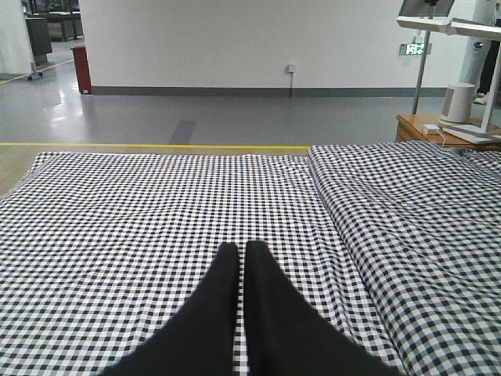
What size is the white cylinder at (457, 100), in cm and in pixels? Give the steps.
Physical size ≈ 17.9 cm
Endpoints: (454, 122), (460, 83)
Size in pixels = √((460 − 454)² + (122 − 83)²) = 39 px
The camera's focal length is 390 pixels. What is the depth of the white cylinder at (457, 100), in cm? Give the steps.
Depth = focal length × physical size / size in pixels = 390 × 17.9 / 39 = 179.0 cm
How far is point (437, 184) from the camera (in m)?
1.054
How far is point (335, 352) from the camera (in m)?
0.064
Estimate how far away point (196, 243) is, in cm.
92.8
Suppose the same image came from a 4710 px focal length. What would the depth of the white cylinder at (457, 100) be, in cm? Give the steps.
Depth = focal length × physical size / size in pixels = 4710 × 17.9 / 39 = 2161.8 cm
